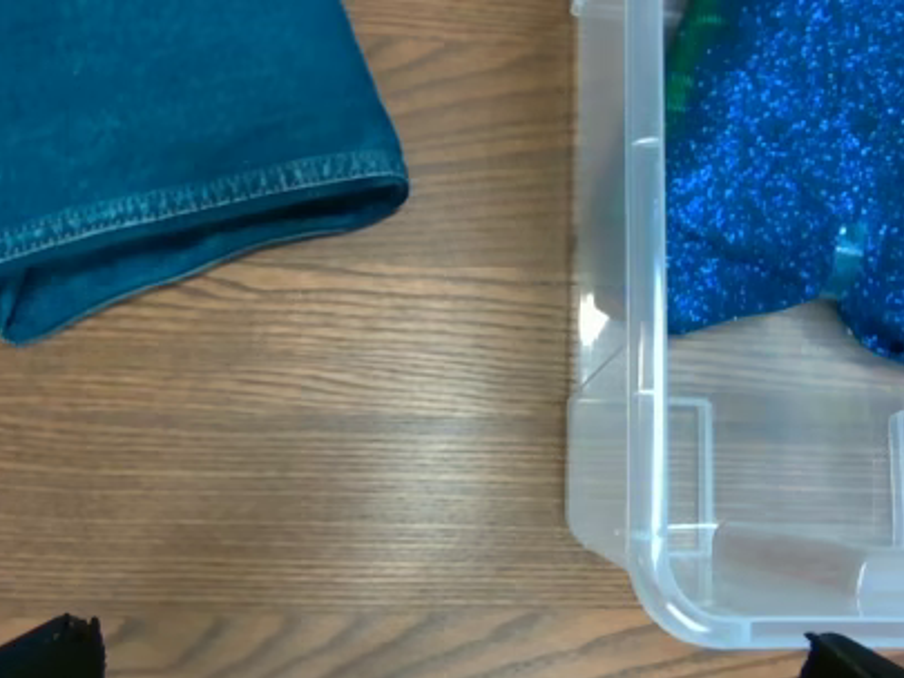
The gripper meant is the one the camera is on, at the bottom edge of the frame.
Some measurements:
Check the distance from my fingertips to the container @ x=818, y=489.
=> 325 millimetres
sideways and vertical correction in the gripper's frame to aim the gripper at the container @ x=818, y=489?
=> right 186 millimetres, then down 126 millimetres
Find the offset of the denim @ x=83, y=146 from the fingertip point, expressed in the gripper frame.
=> left 144 millimetres, then up 39 millimetres, then forward 229 millimetres
